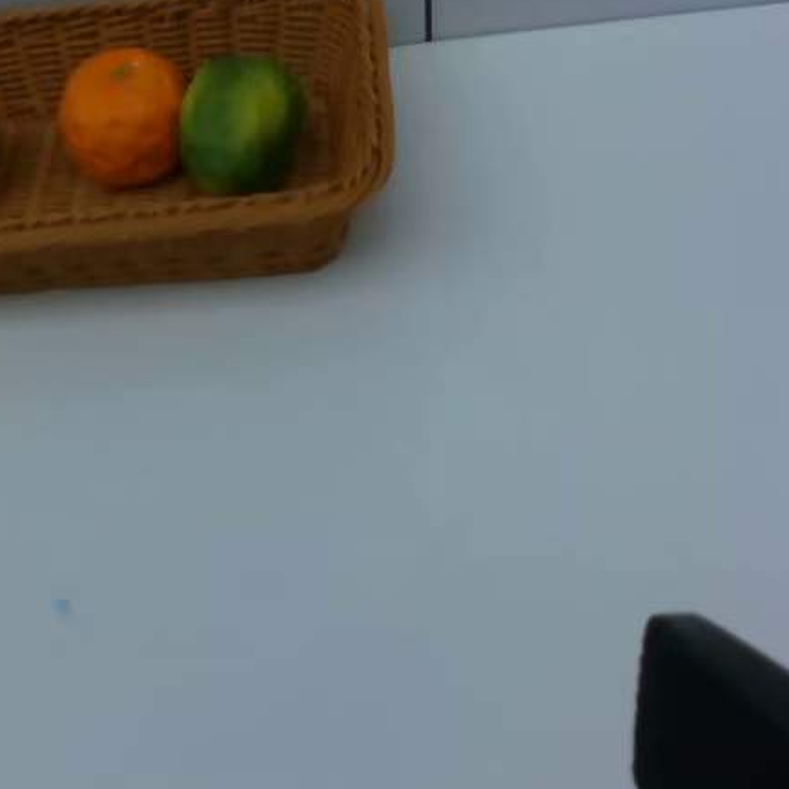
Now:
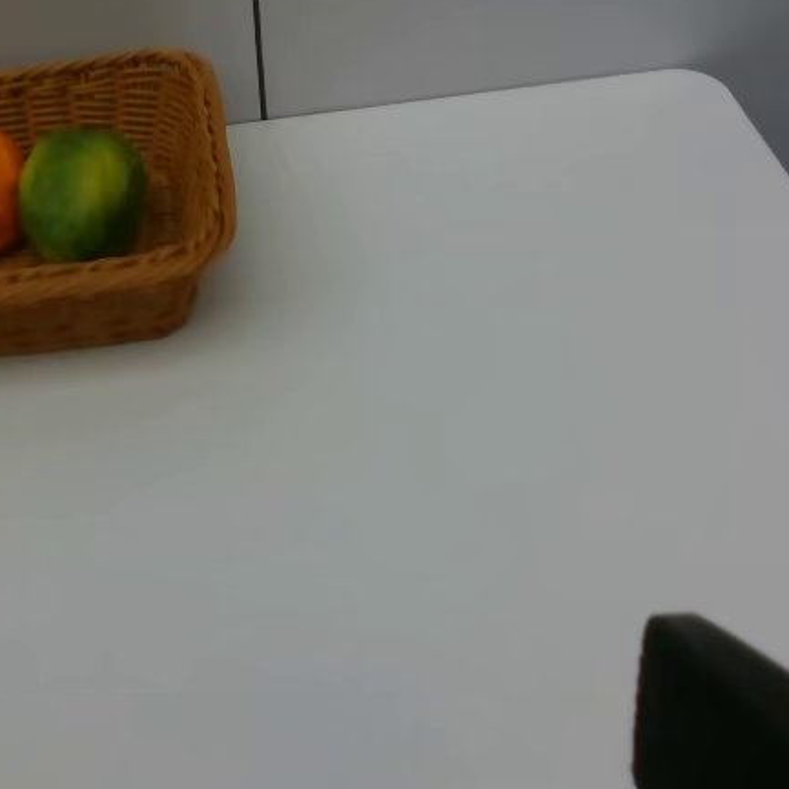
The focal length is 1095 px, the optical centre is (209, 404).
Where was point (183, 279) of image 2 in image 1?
[337, 215]
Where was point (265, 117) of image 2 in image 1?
[430, 38]
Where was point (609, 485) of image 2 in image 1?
[766, 444]
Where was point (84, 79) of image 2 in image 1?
[248, 1]
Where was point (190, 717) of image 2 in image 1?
[324, 644]
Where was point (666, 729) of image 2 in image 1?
on the gripper
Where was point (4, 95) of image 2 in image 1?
[168, 18]
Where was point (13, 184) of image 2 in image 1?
[174, 112]
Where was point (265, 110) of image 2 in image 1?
[431, 30]
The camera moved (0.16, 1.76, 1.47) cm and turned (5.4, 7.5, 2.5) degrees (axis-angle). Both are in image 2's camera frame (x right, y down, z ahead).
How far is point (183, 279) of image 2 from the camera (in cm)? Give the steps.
Same point in image 1: (337, 215)
Lens distortion: small
Corrected for the turn = (337, 215) rotated by (-5.4, -7.5, -2.5) degrees = (186, 319)
Parallax in y = 319 - 279 = 40 px
Pixels from centre = 319 - 404 = -85 px
Depth = (focal length · move down - pixels from centre · move ahead) / parallax = (1095 · 1.76 - (-85) · 1.47) / 40 = (1927.2 - (-124.95)) / 40 = 2052.15 / 40 = 51.3 cm
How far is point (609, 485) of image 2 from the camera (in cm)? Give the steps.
Same point in image 1: (766, 444)
Lens distortion: small
Corrected for the turn = (766, 444) rotated by (-5.4, -7.5, -2.5) degrees = (602, 523)
Parallax in y = 523 - 485 = 38 px
Pixels from centre = 523 - 404 = 119 px
Depth = (focal length · move down - pixels from centre · move ahead) / parallax = (1095 · 1.76 - 119 · 1.47) / 38 = (1927.2 - 174.93) / 38 = 1752.27 / 38 = 46.1 cm
